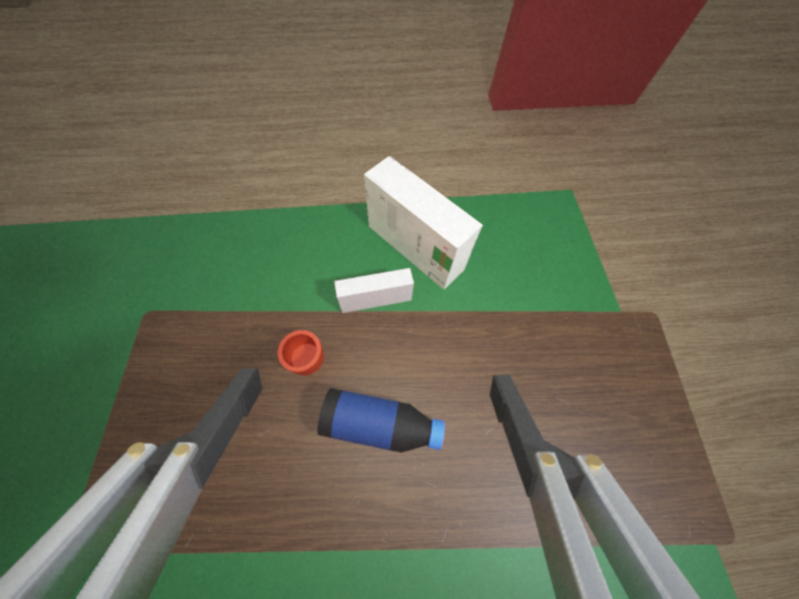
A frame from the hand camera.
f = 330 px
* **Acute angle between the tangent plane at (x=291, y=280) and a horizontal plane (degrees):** 0
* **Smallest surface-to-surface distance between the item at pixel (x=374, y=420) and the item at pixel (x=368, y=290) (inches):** 4
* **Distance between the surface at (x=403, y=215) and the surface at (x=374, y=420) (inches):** 9
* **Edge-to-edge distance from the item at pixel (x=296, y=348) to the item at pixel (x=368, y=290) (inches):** 2
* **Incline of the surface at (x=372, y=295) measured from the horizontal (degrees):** 89
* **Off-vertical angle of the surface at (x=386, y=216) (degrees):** 0
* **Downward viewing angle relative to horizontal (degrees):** 66
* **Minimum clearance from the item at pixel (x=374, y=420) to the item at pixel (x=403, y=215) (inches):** 6
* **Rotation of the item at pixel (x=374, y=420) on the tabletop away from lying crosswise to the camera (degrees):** 11
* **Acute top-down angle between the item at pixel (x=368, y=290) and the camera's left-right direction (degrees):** 12
